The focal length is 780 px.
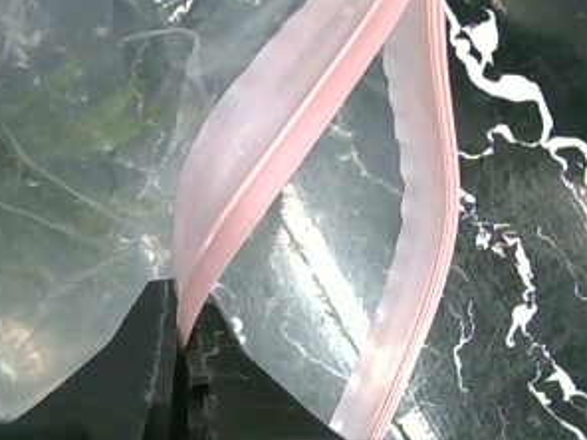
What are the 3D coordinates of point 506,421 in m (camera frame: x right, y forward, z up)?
(0.099, 0.380, -0.095)

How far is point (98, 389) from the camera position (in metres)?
0.092

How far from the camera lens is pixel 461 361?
0.373 metres

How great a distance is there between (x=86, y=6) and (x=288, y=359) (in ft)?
0.597

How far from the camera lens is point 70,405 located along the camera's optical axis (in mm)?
86

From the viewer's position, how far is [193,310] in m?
0.129

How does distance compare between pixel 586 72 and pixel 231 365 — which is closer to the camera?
pixel 231 365

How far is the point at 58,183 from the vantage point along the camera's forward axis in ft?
1.078

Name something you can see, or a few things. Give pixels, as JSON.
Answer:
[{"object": "pink zipper", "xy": [340, 74]}]

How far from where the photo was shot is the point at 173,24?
0.329 metres

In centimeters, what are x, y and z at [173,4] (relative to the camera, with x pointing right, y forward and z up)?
(-5.2, 32.9, 9.3)

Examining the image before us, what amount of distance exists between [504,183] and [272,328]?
126mm

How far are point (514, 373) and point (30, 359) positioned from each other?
22.5 centimetres

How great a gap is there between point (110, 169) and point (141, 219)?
26 mm

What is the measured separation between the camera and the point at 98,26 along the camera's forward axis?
0.326 meters

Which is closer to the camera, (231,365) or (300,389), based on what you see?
(231,365)

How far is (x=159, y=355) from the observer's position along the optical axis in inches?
4.17
